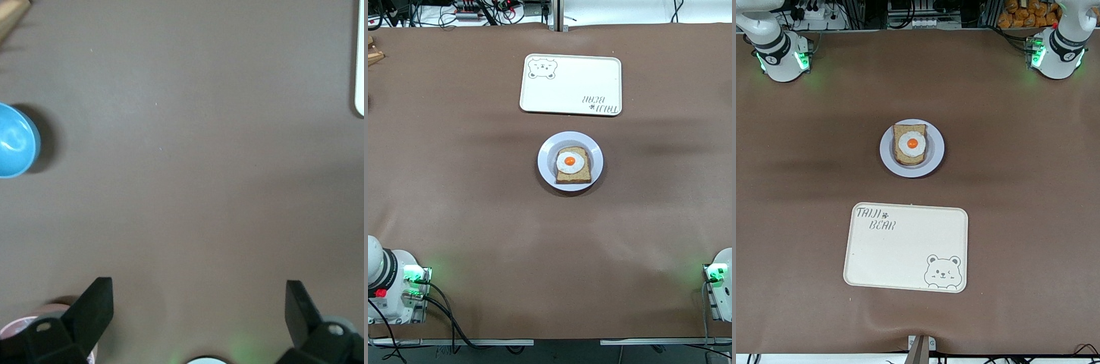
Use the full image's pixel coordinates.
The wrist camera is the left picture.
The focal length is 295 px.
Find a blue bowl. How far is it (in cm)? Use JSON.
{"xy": [3, 138], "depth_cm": 55.4}
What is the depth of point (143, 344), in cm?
68.4
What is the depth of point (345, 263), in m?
0.645
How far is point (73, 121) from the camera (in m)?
0.562
